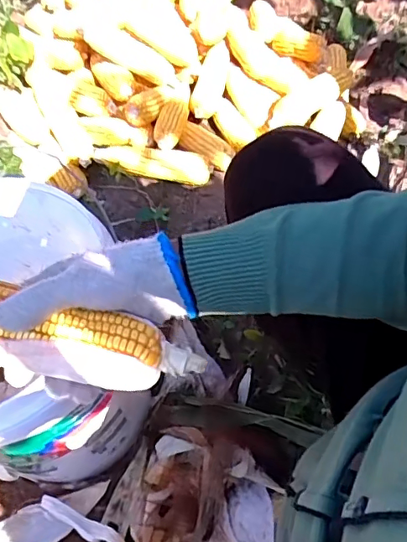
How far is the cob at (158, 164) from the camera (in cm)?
95.1
